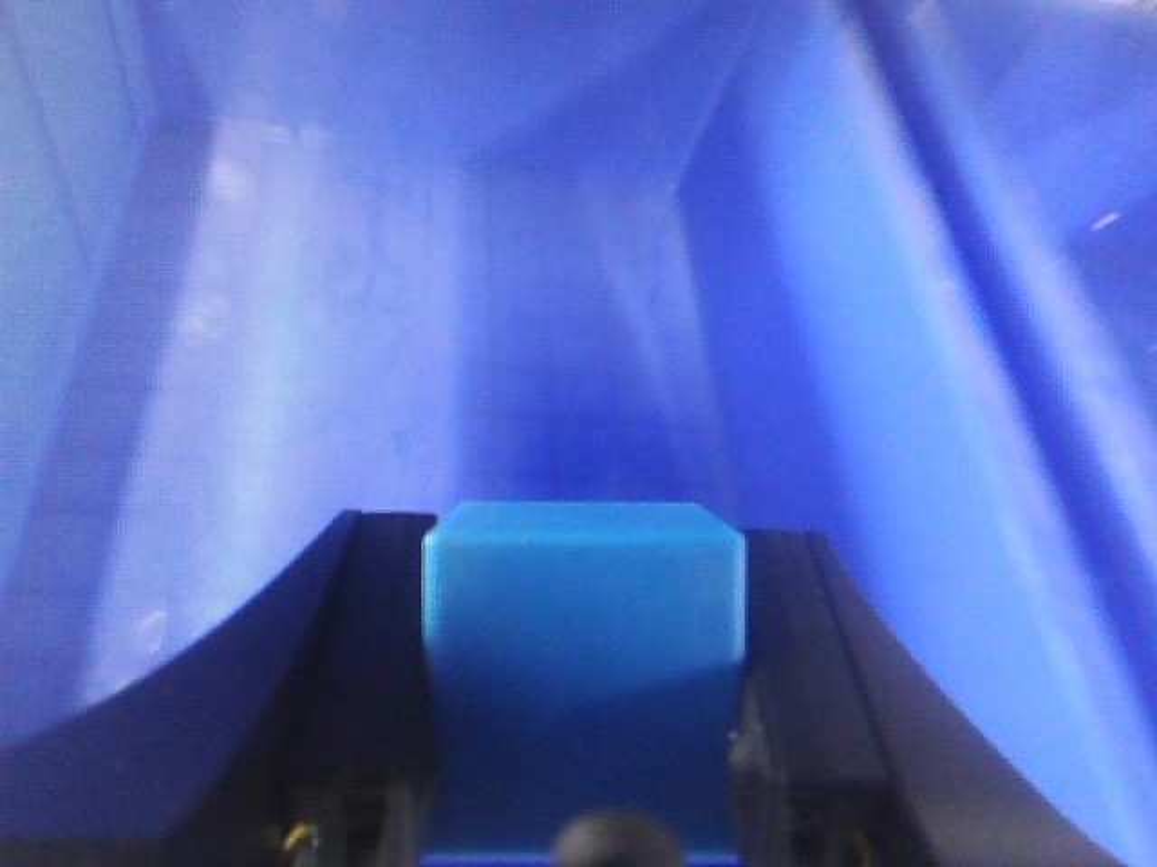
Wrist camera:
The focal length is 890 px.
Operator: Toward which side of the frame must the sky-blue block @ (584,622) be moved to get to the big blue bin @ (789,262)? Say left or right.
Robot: Right.
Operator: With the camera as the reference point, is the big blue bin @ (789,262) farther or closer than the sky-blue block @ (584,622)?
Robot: Farther.
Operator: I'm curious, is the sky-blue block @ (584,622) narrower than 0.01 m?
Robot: No.
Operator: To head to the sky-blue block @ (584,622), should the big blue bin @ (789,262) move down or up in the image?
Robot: Down.
